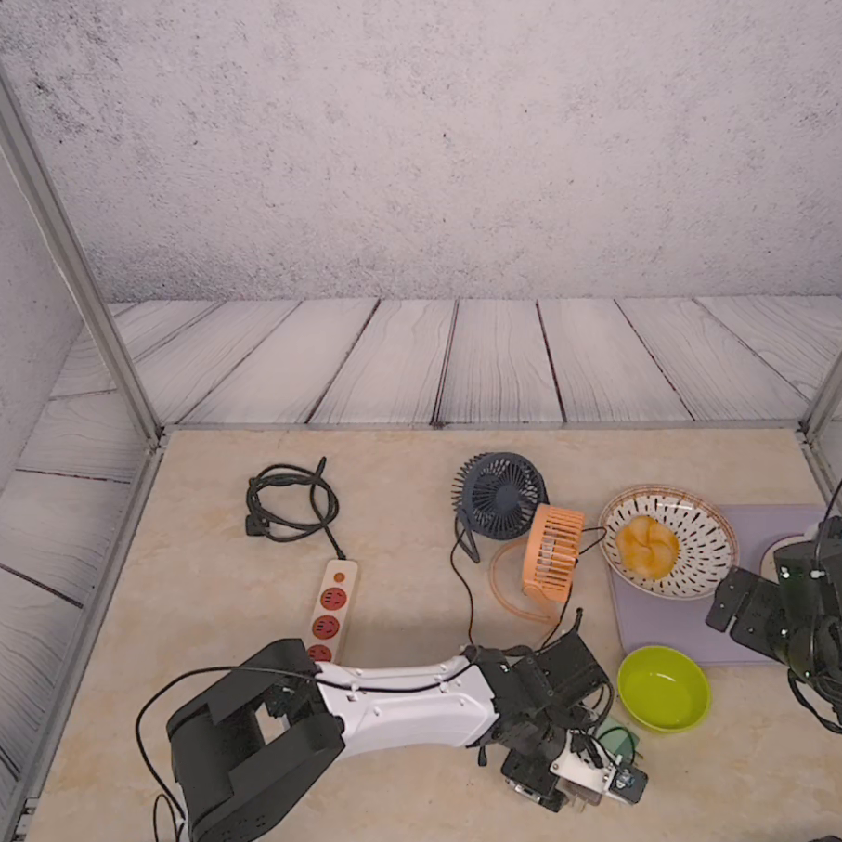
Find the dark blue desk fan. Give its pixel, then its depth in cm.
(497, 495), 101.9 cm
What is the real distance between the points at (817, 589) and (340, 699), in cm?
37.5
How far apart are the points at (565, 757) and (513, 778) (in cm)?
6.5
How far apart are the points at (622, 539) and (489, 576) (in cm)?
20.4
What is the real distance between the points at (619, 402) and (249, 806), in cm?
95.6
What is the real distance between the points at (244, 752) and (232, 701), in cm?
3.5
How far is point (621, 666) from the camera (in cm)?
88.8
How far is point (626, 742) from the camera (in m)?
0.852
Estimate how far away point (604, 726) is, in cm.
86.9
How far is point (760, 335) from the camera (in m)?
1.129
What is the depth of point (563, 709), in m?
0.694
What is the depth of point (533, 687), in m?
0.673
